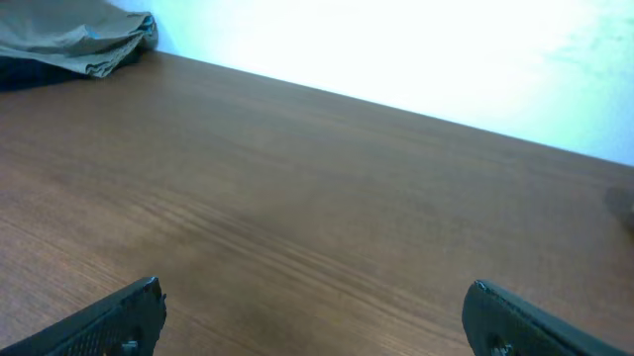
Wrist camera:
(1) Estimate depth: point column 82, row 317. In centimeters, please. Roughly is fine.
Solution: Close to 7 cm.
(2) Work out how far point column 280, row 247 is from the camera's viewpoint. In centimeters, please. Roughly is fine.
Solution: Looks like 31 cm.
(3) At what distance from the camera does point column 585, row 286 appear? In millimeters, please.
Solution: Roughly 300 mm.
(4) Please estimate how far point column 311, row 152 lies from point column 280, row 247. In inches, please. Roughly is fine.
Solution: Best guess: 7 in.
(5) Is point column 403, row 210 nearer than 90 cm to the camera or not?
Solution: yes
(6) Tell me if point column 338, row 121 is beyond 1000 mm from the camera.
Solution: no
